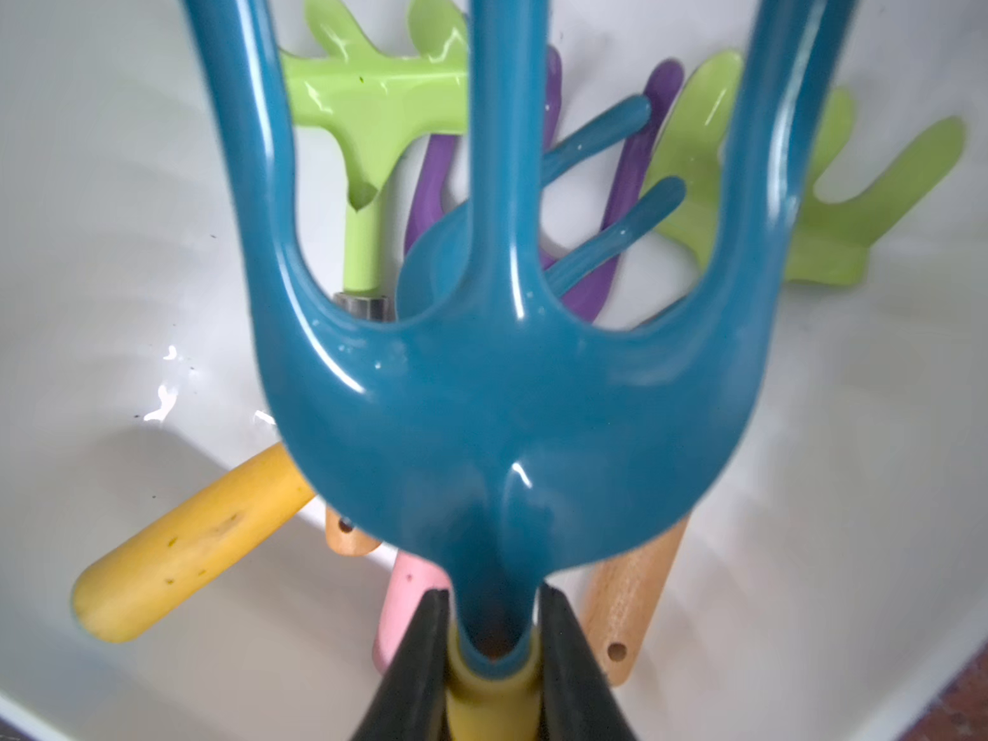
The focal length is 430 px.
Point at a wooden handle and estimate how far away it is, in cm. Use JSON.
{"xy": [204, 535], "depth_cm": 12.6}
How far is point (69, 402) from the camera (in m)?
0.154
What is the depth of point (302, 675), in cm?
16.2
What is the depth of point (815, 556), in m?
0.116
